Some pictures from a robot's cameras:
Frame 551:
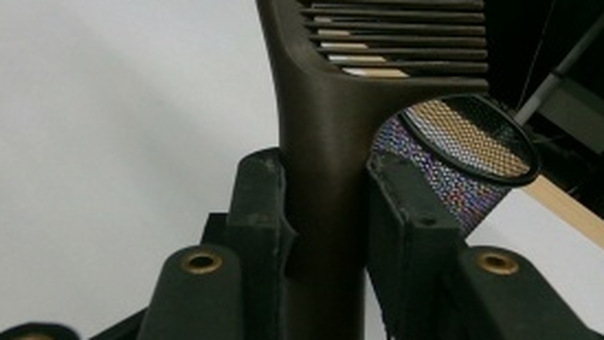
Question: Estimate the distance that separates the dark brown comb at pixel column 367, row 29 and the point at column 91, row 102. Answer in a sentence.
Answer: The real-world distance between the dark brown comb at pixel column 367, row 29 and the point at column 91, row 102 is approximately 10.9 in.

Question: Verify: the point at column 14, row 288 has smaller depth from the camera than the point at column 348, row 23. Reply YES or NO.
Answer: NO

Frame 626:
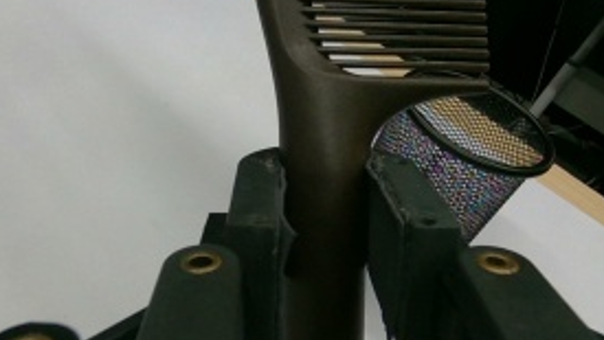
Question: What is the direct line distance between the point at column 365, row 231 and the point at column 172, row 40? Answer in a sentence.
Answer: The Euclidean distance from the point at column 365, row 231 to the point at column 172, row 40 measures 14.3 in.

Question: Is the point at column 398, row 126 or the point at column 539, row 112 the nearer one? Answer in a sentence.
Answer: Comparing the point at column 398, row 126 with the point at column 539, row 112, the nearer to the camera is the point at column 398, row 126.

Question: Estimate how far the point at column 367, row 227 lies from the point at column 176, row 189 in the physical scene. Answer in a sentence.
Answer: From the point at column 176, row 189 to the point at column 367, row 227 it is 8.6 in.

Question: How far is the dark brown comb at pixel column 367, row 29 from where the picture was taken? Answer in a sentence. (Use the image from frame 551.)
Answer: Seen from the camera, the dark brown comb at pixel column 367, row 29 lies at a depth of 3.3 in.

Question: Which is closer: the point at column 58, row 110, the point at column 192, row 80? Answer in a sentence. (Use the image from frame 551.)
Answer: In the comparison between the point at column 58, row 110 and the point at column 192, row 80, the closer to the camera is the point at column 58, row 110.

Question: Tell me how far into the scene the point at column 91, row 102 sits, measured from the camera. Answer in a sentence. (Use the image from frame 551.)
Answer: The range from the camera to the point at column 91, row 102 is 12.4 in.

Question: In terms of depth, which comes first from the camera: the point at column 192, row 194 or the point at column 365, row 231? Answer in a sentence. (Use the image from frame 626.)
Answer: The point at column 192, row 194 and the point at column 365, row 231 differ in depth, and the closer of them is the point at column 365, row 231.

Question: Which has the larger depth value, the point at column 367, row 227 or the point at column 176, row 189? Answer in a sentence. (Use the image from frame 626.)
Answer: Comparing the point at column 367, row 227 with the point at column 176, row 189, the object at greater depth is the point at column 176, row 189.

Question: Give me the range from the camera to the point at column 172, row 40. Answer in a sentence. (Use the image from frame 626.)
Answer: Seen from the camera, the point at column 172, row 40 lies at a depth of 15.9 in.

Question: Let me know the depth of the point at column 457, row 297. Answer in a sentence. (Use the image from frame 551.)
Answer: The distance between the lens and the point at column 457, row 297 is 2.5 in.

